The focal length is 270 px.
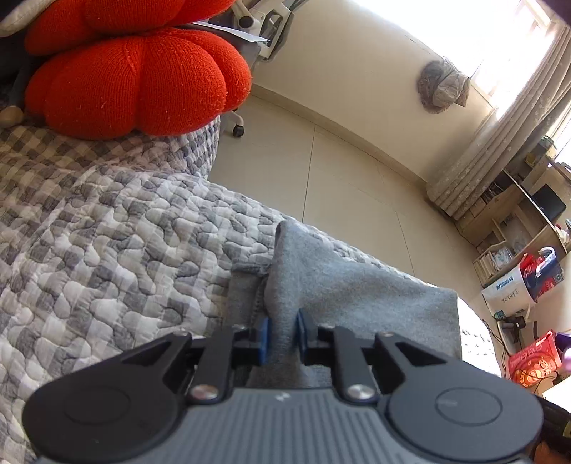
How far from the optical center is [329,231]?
3.465 ft

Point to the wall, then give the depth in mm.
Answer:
[392, 89], 1605 mm

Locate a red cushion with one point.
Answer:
(135, 78)

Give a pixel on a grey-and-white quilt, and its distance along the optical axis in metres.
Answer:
(106, 257), 0.165 metres

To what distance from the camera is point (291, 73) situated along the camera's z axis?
1664 mm

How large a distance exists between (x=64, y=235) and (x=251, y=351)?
179 mm

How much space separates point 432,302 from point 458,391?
231mm

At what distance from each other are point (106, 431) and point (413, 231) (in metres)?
1.64

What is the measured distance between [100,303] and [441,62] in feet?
7.52

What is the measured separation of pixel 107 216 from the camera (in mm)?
182

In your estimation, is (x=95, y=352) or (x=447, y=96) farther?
(x=447, y=96)

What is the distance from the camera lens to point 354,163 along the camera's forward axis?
5.524ft

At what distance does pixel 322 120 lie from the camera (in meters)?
1.86

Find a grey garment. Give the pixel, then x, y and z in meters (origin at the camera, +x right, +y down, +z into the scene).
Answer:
[357, 296], at (0.061, 0.037, 0.208)

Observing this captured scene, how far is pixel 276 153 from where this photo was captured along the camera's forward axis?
4.236ft

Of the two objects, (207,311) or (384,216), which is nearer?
(207,311)

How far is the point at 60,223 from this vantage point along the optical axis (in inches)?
6.29

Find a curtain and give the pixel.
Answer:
(500,125)

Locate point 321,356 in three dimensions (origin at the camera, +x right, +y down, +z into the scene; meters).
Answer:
(0.015, 0.040, 0.095)

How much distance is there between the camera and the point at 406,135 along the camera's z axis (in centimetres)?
182.3

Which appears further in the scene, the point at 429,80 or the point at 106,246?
the point at 429,80

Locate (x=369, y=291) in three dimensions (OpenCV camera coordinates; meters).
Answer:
(0.076, 0.035, 0.220)
